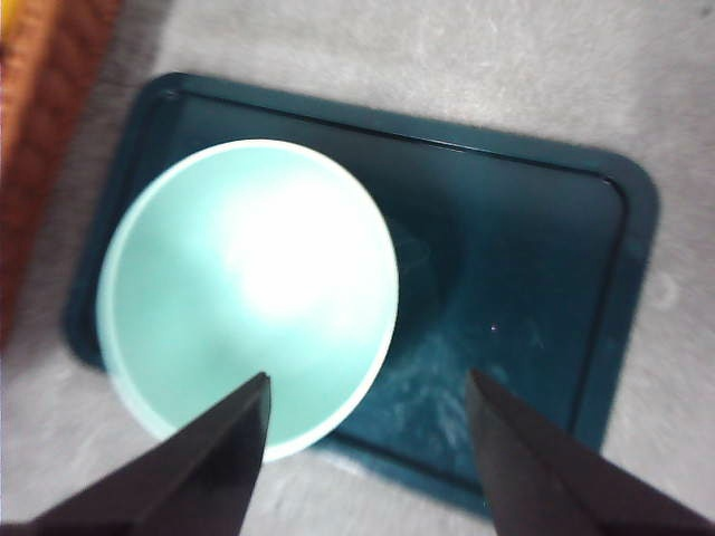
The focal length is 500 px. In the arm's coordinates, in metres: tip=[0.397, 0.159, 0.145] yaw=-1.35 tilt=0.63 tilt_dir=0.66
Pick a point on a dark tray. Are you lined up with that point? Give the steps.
Dark tray: pixel (525, 280)
Spot straight below the gripper: (436, 378)
Gap right in the picture ≈ 0.039 m
Gap up in the picture ≈ 0.042 m
Picture right, in the arm's axes = (cos(yaw), sin(yaw)) = (cos(-1.35), sin(-1.35)) = (0.219, -0.976)
Picture up, in the arm's axes = (-sin(yaw), cos(yaw)) = (0.976, 0.219)
Move = gap right * picture right + gap up * picture up = 0.039 * (0.219, -0.976) + 0.042 * (0.976, 0.219) = (0.050, -0.029) m
Target = tip + move = (0.397, 0.159) + (0.050, -0.029) = (0.447, 0.130) m
Distance to move = sqrt(0.050^2 + (-0.029)^2) = 0.058 m
Lined up (within 0.02 m)? 0.058 >= 0.02, so no
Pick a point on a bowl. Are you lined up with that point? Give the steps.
Bowl: pixel (247, 290)
Spot straight below the gripper: (436, 378)
Gap right in the picture ≈ -0.090 m
Gap up in the picture ≈ 0.040 m
Picture right, in the arm's axes = (cos(yaw), sin(yaw)) = (cos(-1.35), sin(-1.35)) = (0.219, -0.976)
Picture up, in the arm's axes = (-sin(yaw), cos(yaw)) = (0.976, 0.219)
Move = gap right * picture right + gap up * picture up = -0.090 * (0.219, -0.976) + 0.040 * (0.976, 0.219) = (0.019, 0.097) m
Target = tip + move = (0.397, 0.159) + (0.019, 0.097) = (0.416, 0.256) m
Distance to move = sqrt(0.019^2 + 0.097^2) = 0.099 m
Lined up (within 0.02 m)? 0.099 >= 0.02, so no
